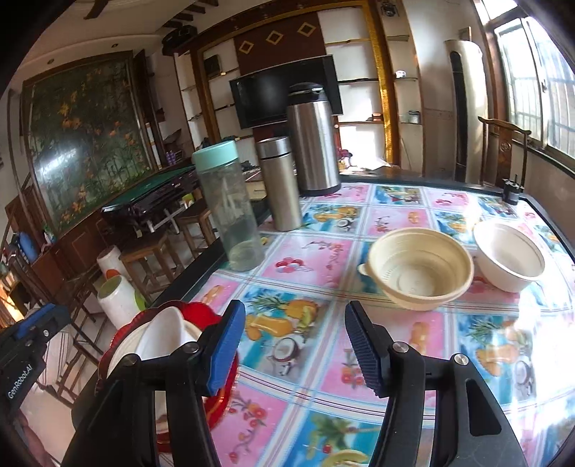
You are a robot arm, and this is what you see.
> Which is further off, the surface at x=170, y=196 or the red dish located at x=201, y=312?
The surface at x=170, y=196
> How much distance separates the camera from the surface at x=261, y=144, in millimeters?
371 mm
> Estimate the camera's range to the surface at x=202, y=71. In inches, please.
81 in
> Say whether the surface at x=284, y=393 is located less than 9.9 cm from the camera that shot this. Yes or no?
No
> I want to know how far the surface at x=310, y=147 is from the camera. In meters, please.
0.53 m
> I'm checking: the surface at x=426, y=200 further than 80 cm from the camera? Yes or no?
No
